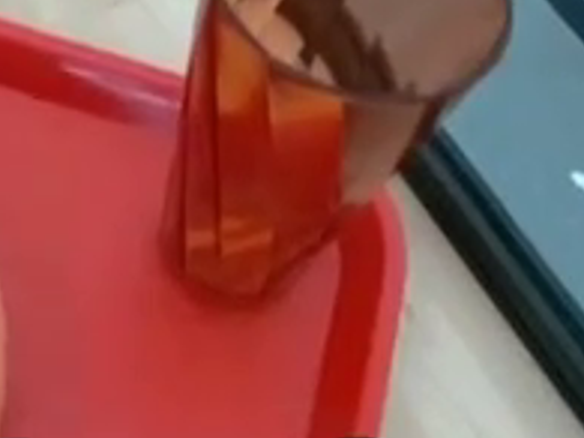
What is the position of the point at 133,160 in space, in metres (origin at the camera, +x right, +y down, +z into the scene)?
(-0.071, -0.026, 0.428)

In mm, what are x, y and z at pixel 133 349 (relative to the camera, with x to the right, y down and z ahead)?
(-63, 52, 382)

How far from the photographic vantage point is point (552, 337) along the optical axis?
0.428m

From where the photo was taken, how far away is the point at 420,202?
0.465 meters

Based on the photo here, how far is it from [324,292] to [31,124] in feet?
0.485

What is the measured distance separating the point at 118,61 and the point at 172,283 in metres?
0.103

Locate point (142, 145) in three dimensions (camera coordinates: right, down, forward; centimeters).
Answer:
(-6.7, -3.3, 43.3)

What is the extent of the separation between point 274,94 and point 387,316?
0.145m

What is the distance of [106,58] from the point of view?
1.405 feet

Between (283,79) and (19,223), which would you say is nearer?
(283,79)

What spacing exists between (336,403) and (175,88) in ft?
0.503

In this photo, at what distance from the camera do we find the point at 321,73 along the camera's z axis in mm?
369

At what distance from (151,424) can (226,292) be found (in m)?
0.063

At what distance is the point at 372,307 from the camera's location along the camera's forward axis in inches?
15.96

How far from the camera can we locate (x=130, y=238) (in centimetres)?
40.8

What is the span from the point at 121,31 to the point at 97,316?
15.3 centimetres

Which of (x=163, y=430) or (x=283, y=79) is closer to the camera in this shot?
(x=283, y=79)

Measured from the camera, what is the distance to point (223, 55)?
0.290 m

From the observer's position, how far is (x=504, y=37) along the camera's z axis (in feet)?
0.998

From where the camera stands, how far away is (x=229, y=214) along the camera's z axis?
351mm
